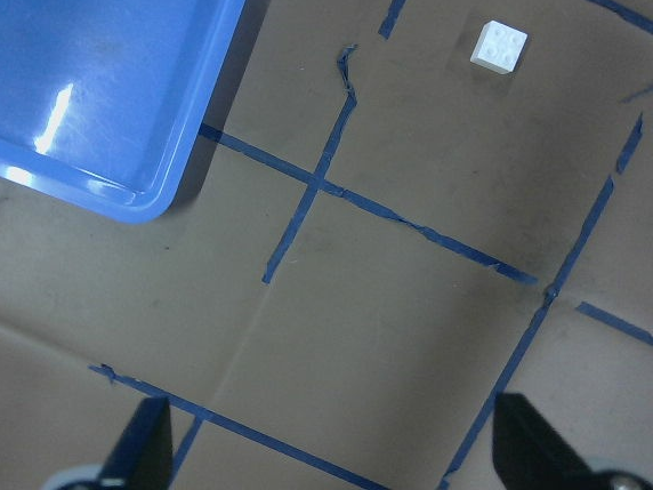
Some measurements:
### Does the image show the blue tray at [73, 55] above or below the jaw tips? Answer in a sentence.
In the image, the blue tray at [73, 55] is above the jaw tips.

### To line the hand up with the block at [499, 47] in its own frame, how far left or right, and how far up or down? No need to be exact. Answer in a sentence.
Aligning the claw with the block at [499, 47] in the gripper frame takes 16 cm to the right and 17 cm up.

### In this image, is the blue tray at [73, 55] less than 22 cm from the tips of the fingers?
no

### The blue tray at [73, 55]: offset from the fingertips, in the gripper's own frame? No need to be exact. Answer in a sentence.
Measured from the fingertips in the end effector's frame, the blue tray at [73, 55] lies 20 cm to the left, 17 cm up and 31 cm forward.

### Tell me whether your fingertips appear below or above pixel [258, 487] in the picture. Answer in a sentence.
The fingertips appear above pixel [258, 487] in the picture.

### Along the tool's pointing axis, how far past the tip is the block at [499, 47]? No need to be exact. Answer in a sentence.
Projected onto the approach axis, the distance from the fingertips to the block at [499, 47] comes to 29 cm.

